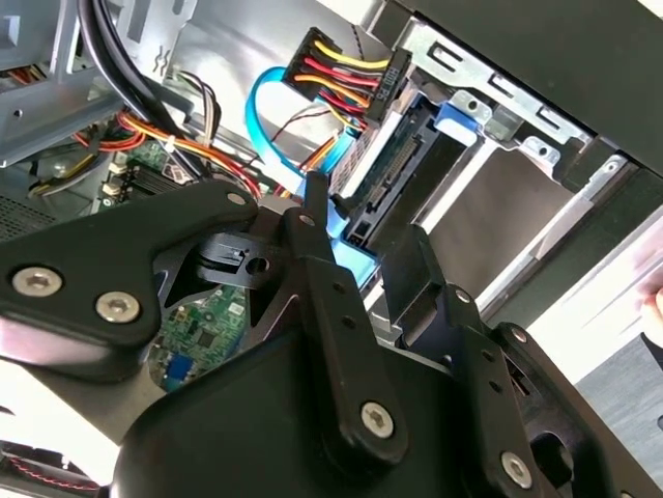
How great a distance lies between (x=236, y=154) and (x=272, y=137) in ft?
0.109

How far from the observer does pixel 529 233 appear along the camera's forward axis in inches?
7.25

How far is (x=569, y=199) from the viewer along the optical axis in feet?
0.549

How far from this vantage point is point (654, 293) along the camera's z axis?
38.9 cm

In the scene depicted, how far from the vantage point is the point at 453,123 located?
15.6cm

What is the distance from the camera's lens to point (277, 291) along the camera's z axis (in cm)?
10.9

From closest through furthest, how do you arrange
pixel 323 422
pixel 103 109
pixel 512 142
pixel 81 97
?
1. pixel 323 422
2. pixel 512 142
3. pixel 81 97
4. pixel 103 109

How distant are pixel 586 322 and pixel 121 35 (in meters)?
0.464

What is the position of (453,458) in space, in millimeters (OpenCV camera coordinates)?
(22, 37, 72)

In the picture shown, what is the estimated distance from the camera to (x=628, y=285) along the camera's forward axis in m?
0.386

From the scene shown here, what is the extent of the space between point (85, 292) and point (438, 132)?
14.4 centimetres

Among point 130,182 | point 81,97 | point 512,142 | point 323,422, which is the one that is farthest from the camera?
point 130,182

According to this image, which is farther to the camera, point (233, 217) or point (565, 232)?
point (565, 232)

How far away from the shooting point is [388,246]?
19.7cm

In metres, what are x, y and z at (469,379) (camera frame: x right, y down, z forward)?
(0.029, 0.027, 0.085)

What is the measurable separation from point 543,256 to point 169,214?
15.5cm

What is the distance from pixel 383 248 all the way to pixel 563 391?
0.108 metres

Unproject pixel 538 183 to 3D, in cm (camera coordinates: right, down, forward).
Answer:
(11.1, -3.4, 21.8)

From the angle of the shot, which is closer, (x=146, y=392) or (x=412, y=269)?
(x=146, y=392)

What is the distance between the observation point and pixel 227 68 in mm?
303

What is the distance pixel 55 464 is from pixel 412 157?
352 millimetres

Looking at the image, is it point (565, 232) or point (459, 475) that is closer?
point (459, 475)

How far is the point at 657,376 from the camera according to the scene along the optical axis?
63.75 inches
